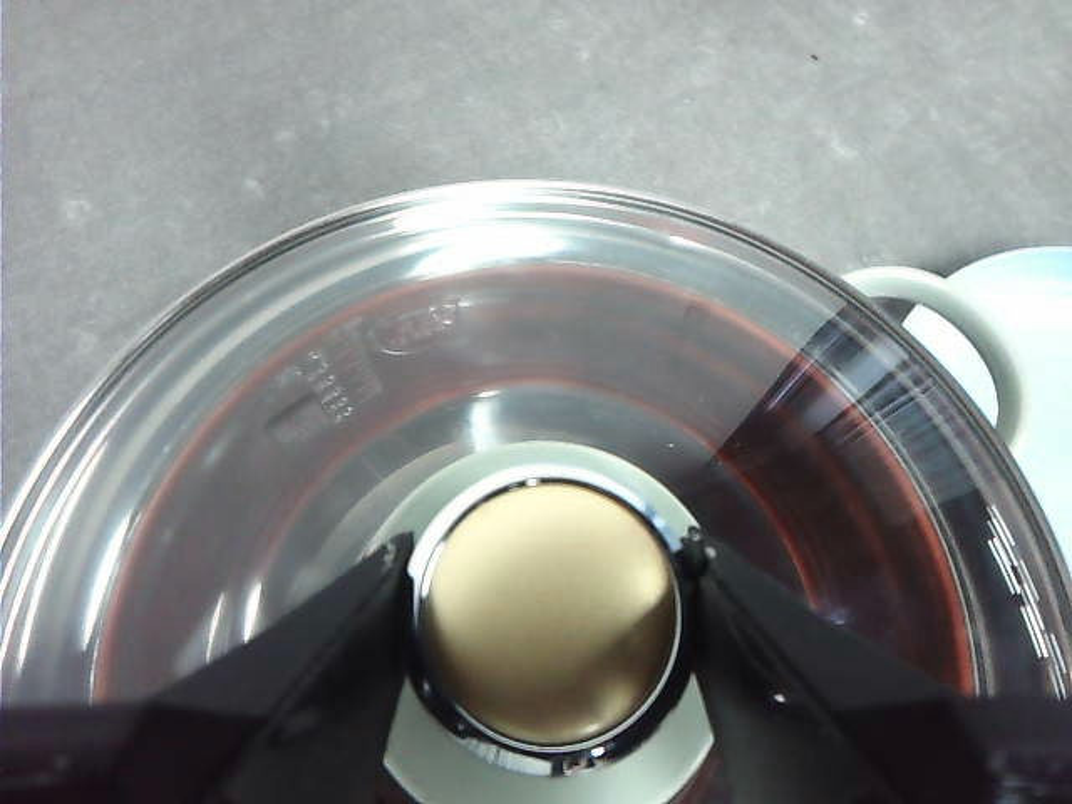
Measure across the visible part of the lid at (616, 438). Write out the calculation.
Actual size: about 21.1 cm
Edge pixels: (52, 443), (992, 436)
Size in pixels = sqrt((992 - 52)^2 + (443 - 436)^2) = 940 px
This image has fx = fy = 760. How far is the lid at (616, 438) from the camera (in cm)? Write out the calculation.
Distance = focal length * actual size / size in pixels = 760 * 21.1 / 940 = 17.1 cm
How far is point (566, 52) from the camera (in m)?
0.399
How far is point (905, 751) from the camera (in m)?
0.068
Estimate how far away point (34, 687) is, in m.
0.153
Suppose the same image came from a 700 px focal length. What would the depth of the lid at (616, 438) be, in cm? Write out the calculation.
Distance = focal length * actual size / size in pixels = 700 * 21.1 / 940 = 15.7 cm
